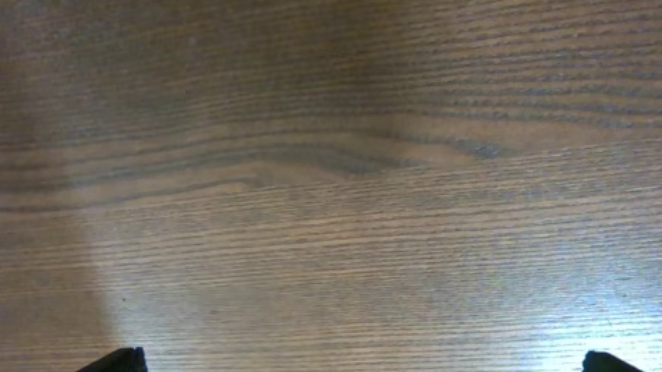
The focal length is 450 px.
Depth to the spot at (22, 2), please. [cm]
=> roughly 20.8 cm
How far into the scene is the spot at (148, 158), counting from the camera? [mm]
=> roughly 203 mm
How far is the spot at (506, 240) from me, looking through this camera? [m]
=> roughly 0.173 m
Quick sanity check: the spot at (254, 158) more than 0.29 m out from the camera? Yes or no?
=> no
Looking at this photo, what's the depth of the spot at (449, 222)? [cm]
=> roughly 17.7 cm
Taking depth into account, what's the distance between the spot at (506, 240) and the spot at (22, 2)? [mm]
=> roughly 229 mm
